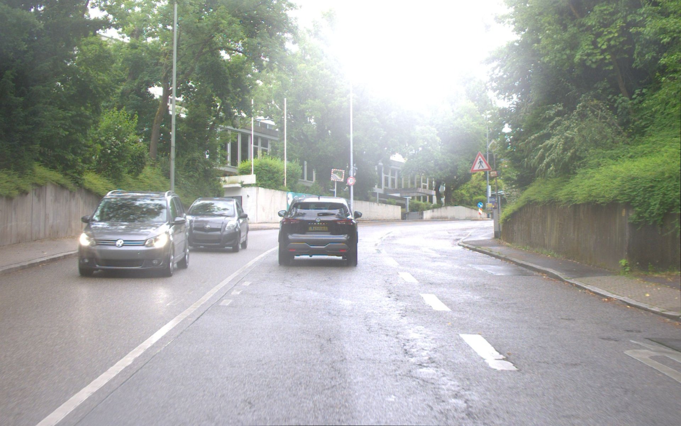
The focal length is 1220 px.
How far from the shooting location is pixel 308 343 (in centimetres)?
1269

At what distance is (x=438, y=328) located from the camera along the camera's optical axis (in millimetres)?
14410

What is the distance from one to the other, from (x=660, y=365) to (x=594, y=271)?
45.1 ft

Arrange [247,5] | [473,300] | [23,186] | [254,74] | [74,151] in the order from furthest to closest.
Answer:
[254,74] → [247,5] → [74,151] → [23,186] → [473,300]

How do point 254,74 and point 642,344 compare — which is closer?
point 642,344

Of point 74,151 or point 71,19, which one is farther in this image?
point 74,151

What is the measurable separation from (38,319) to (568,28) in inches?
759

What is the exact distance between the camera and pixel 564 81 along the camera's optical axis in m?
31.9

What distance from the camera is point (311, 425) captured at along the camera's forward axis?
802 cm

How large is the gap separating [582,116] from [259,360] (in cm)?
2055

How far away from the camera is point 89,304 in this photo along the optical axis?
16.7m

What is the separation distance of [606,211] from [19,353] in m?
18.5

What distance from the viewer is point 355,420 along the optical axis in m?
8.26

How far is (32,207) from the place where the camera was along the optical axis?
1318 inches

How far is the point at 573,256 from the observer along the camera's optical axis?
3043 cm

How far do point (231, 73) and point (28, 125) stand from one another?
2576 centimetres

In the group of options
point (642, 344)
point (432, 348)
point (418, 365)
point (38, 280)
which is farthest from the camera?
point (38, 280)

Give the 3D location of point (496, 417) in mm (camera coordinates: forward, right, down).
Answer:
(8550, 1116, 1457)

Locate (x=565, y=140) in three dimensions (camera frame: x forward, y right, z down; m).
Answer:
(30.11, 5.63, -1.68)

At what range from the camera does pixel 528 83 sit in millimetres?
38365

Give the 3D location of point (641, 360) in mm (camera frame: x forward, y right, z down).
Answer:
(11716, 2922, 1454)

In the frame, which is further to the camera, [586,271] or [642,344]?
[586,271]

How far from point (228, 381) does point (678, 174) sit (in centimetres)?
1650
